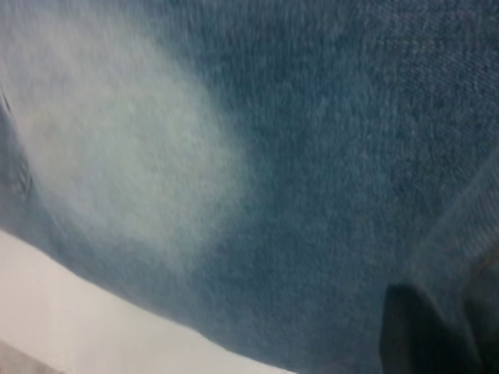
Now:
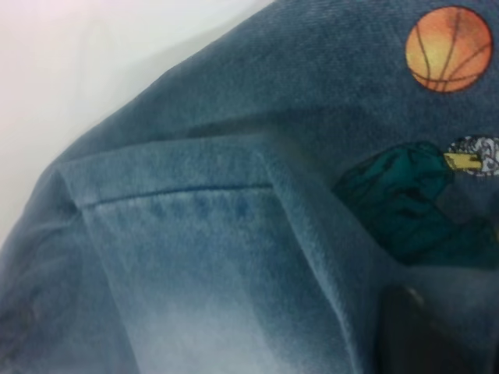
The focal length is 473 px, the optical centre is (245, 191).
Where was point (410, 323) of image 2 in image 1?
on the gripper
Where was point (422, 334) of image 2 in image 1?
on the gripper
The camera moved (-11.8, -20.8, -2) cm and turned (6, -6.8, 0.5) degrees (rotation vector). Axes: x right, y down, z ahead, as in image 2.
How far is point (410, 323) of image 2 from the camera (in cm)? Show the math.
Same point in image 1: it moves with the camera, so can't triangulate
Depth ≈ 10.3 cm
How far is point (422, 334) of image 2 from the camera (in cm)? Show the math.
Same point in image 1: it moves with the camera, so can't triangulate
Depth ≈ 9.9 cm
